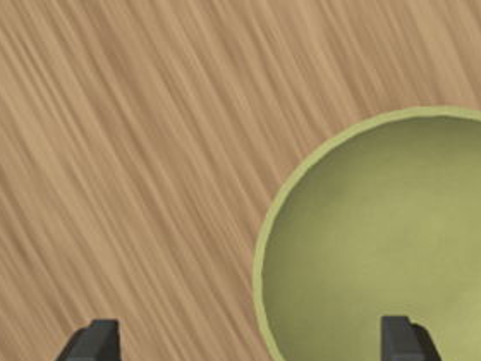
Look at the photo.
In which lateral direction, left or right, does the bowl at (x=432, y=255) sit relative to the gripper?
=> right
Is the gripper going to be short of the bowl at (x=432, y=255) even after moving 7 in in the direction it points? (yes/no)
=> No.
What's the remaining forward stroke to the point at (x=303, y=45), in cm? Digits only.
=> 8.4
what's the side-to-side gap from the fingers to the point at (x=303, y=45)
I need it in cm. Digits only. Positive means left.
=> -1.5
